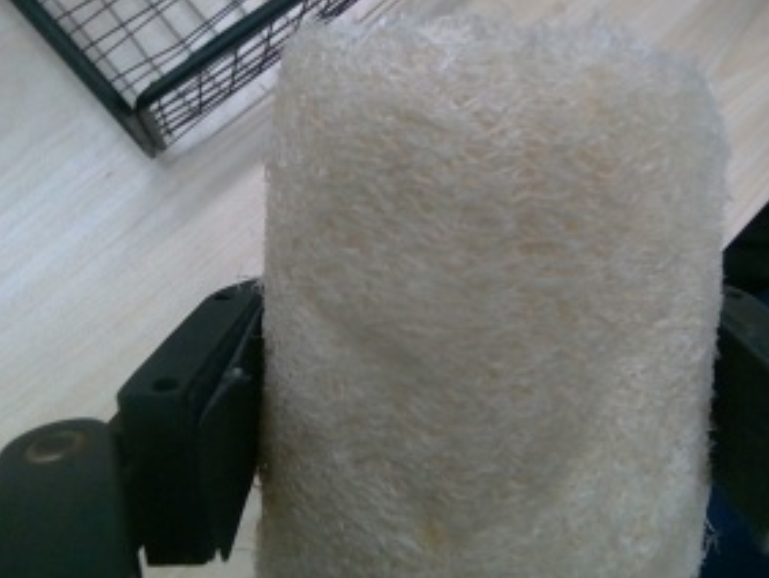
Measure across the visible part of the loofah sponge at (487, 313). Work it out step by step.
Physical size ≈ 5.9 cm
Opposite edges: (267, 307), (717, 320)
Size in pixels = √((717 - 267)² + (320 - 307)²) = 450 px
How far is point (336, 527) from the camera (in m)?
0.074
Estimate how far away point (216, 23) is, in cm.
22.2
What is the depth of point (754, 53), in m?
0.312
